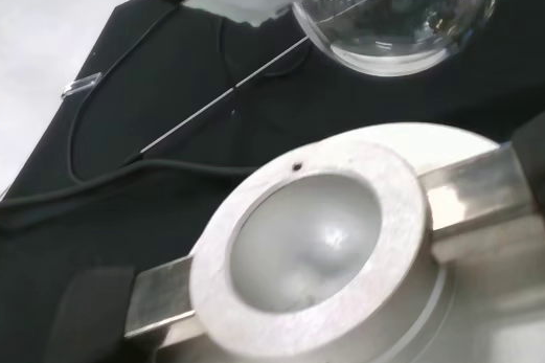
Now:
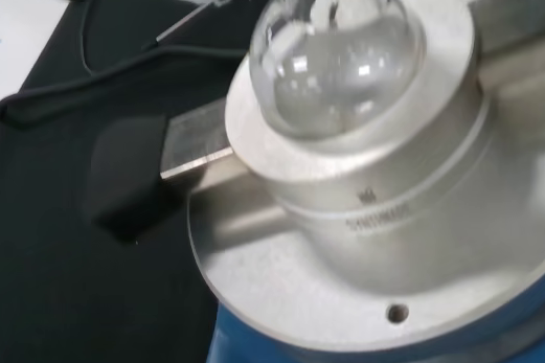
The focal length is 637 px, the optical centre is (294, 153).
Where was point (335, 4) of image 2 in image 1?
moved
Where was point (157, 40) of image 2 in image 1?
[141, 152]
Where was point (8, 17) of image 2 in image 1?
[4, 101]
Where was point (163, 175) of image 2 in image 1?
[127, 333]
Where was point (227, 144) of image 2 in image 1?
[191, 308]
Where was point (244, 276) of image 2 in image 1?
out of view
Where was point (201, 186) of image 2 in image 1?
[166, 343]
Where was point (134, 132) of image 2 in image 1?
[103, 283]
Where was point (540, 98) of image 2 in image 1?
[494, 269]
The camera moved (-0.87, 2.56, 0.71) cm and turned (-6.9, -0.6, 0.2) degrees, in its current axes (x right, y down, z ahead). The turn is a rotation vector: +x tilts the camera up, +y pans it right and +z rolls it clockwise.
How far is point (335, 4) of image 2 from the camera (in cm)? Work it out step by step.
In image 1: it moved, so can't triangulate
Estimated depth: about 16.7 cm
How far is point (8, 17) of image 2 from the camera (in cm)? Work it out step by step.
In image 1: (4, 101)
Lens distortion: small
Without the rotation = (4, 101) rotated by (6.9, 0.6, -0.2) degrees = (7, 24)
Parallax in y = 24 - 17 = 7 px, too small to triangulate
Estimated depth: about 268.4 cm
